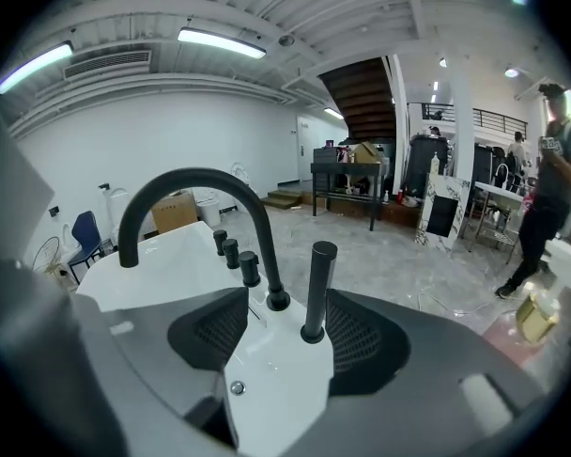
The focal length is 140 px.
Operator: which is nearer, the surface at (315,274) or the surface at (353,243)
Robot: surface at (315,274)
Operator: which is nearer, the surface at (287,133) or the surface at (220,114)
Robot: surface at (220,114)
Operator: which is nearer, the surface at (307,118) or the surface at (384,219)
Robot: surface at (384,219)
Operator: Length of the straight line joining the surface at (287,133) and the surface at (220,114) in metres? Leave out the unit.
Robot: 1.90
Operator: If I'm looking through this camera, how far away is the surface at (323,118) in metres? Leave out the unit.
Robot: 4.27
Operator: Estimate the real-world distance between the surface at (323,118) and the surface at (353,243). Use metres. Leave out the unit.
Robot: 5.06
